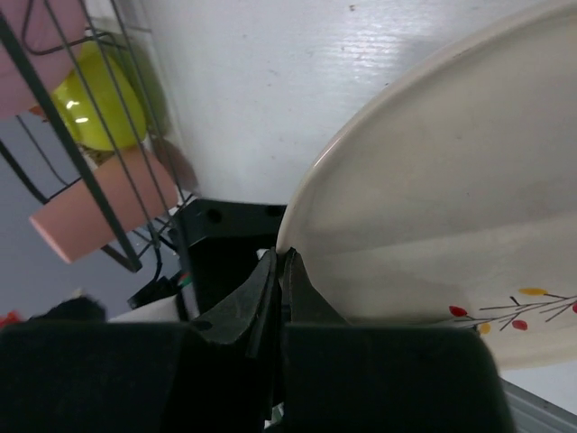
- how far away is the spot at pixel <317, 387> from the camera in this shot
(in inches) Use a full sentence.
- The spot at pixel <317, 387> is at a depth of 1.2 in.
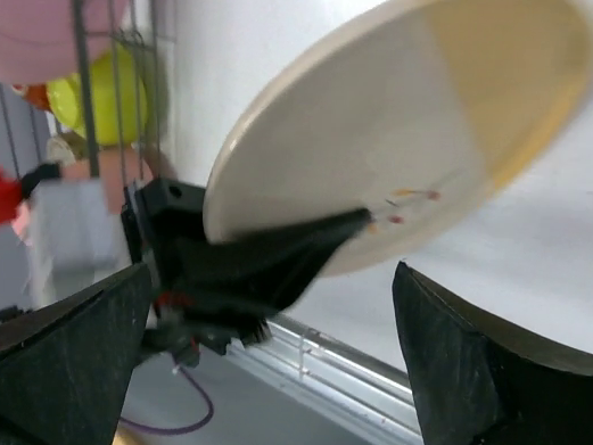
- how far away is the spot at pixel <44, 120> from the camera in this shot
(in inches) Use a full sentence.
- The spot at pixel <44, 120> is at a depth of 25.1 in.
